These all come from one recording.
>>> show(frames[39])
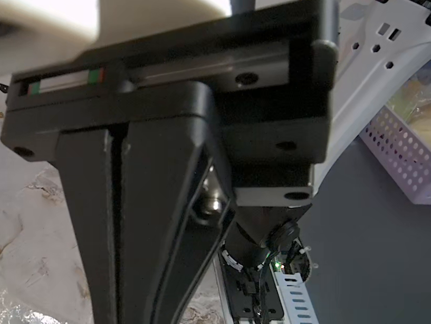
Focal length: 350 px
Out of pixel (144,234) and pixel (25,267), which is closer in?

Pixel (144,234).

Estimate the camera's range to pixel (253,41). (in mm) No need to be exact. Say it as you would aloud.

One hundred two millimetres.

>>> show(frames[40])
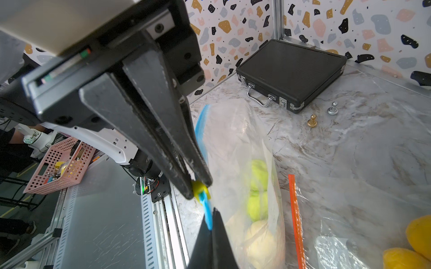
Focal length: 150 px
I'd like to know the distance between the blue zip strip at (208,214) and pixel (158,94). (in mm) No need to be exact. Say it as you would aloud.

Sixty-six millimetres.

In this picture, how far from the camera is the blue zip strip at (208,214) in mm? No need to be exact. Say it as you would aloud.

Eighty-four millimetres.

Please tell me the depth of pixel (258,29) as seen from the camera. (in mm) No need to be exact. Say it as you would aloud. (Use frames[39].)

One hundred millimetres.

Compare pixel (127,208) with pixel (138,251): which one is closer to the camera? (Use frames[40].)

Pixel (138,251).

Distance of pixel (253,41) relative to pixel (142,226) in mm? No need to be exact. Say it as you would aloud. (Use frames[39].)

Fifty-two millimetres.

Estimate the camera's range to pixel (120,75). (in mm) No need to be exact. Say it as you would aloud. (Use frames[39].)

One hundred five millimetres.

